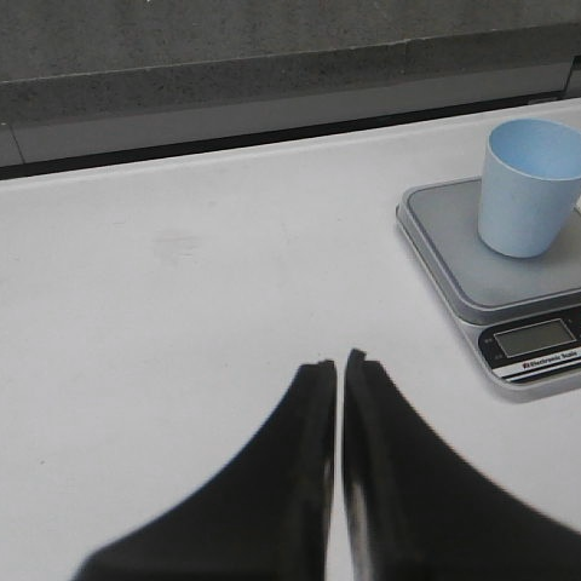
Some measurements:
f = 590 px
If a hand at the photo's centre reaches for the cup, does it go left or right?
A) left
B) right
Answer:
B
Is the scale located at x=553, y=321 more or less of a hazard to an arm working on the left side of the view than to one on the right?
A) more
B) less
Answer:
B
